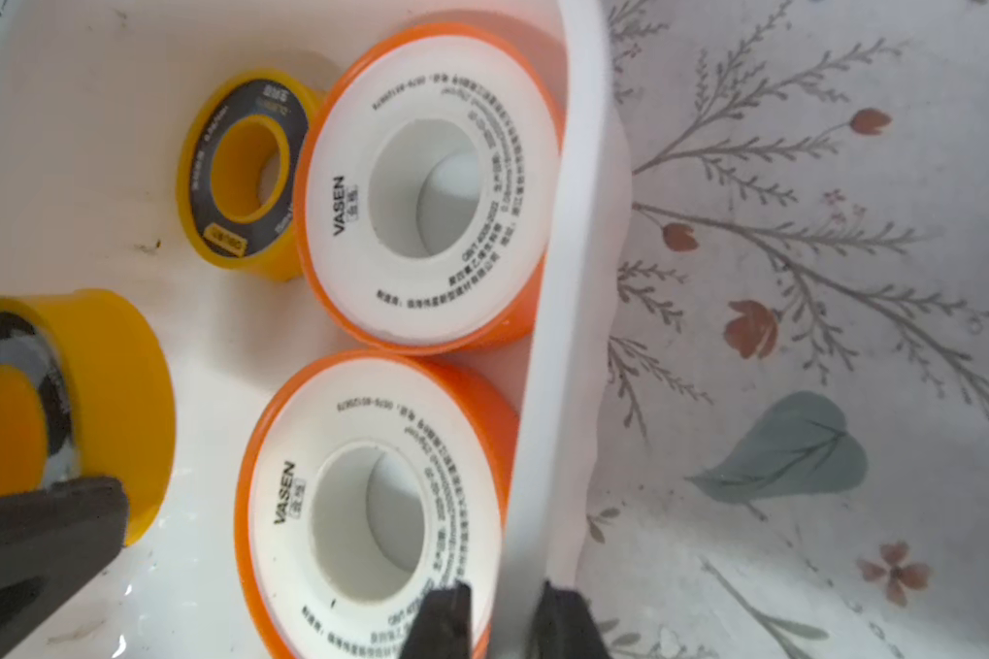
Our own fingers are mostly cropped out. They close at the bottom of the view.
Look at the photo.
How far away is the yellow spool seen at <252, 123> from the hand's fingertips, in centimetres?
I'd put it at 14.1 centimetres.
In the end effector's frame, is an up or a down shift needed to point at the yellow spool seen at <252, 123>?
Move the gripper up.
